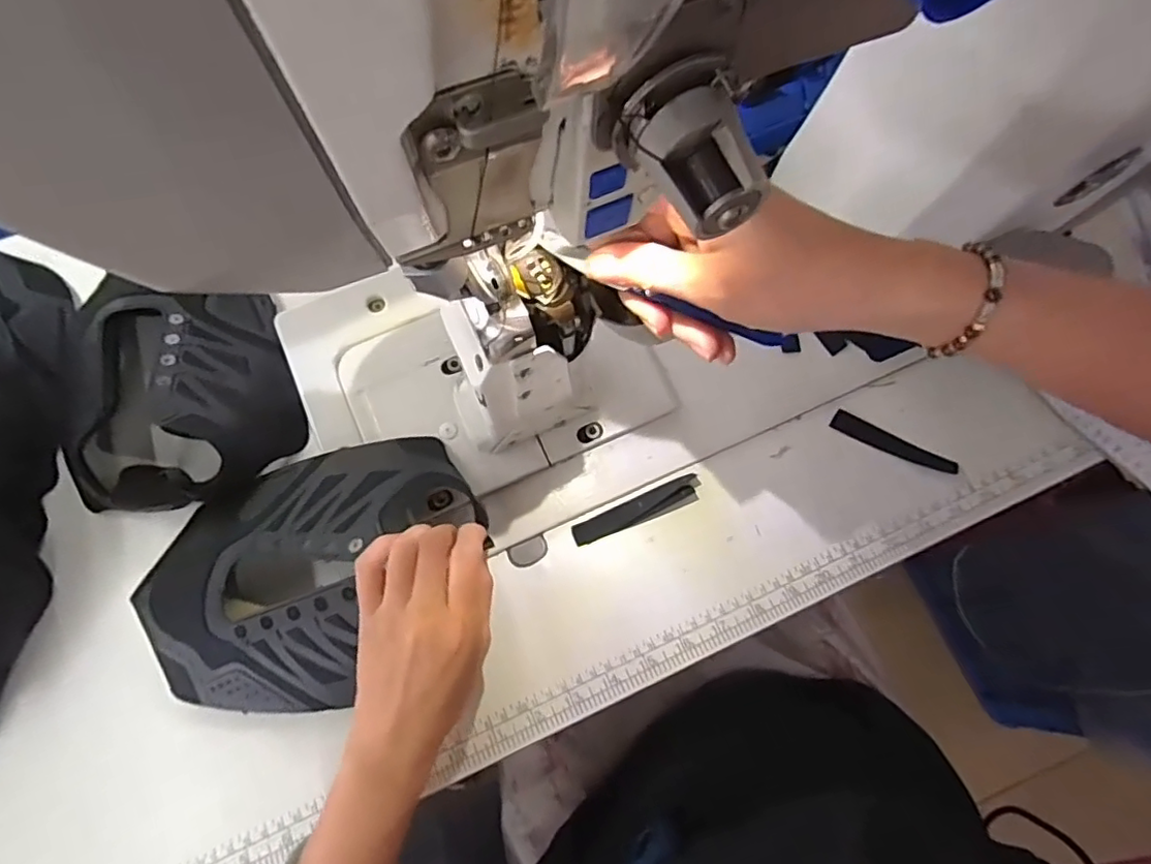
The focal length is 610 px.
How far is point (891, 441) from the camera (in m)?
0.423
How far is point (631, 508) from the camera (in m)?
0.415
